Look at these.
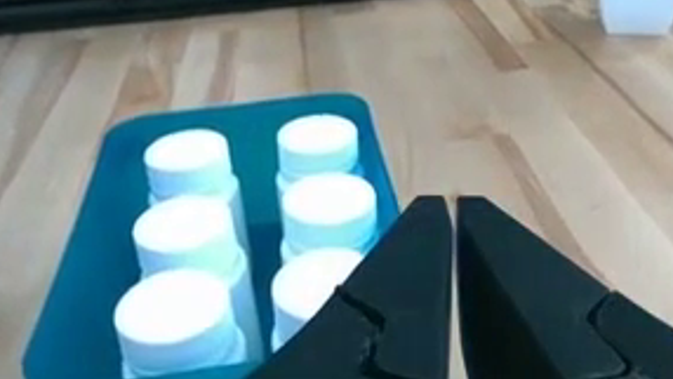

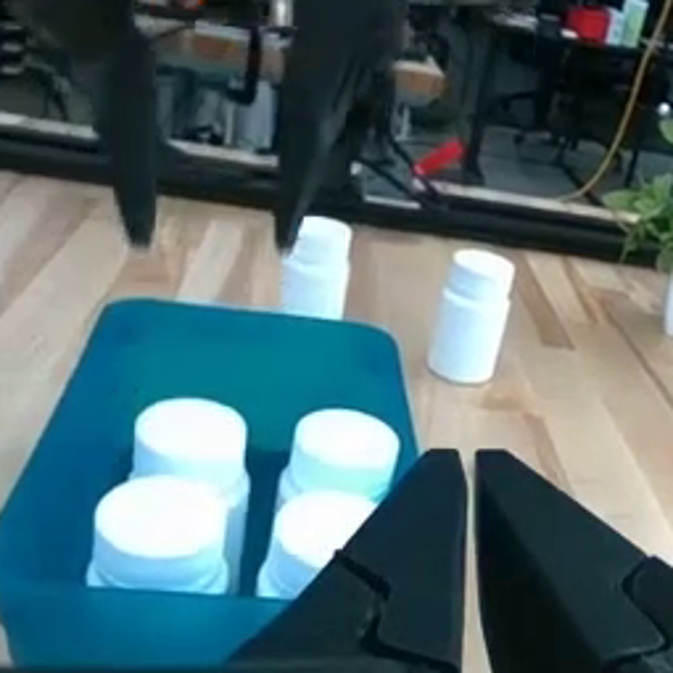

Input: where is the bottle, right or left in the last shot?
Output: right
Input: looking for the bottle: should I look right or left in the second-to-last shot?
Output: left
